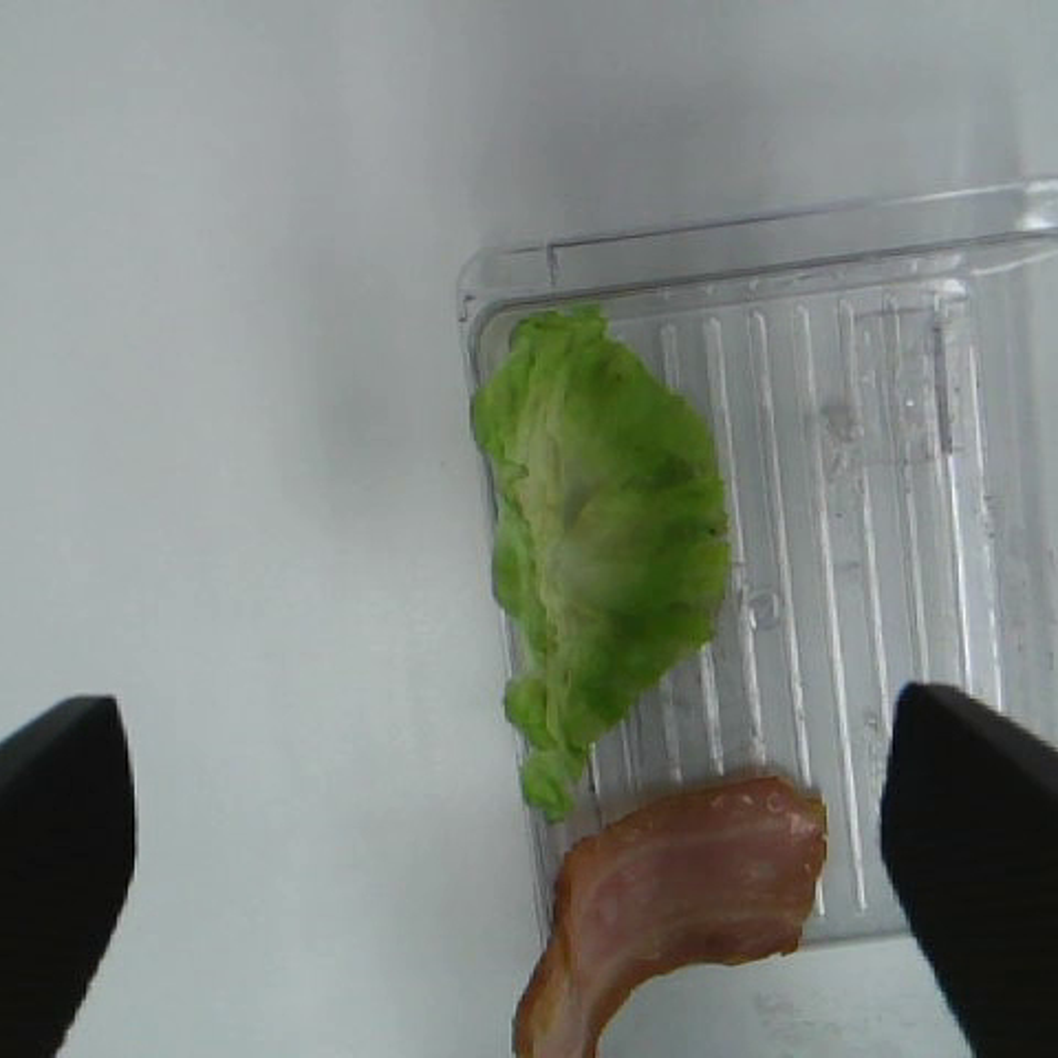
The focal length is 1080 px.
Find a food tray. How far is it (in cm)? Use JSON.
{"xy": [895, 364], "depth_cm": 27.8}
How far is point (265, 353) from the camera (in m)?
0.274
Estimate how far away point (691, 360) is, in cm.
27.7
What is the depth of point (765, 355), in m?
0.277
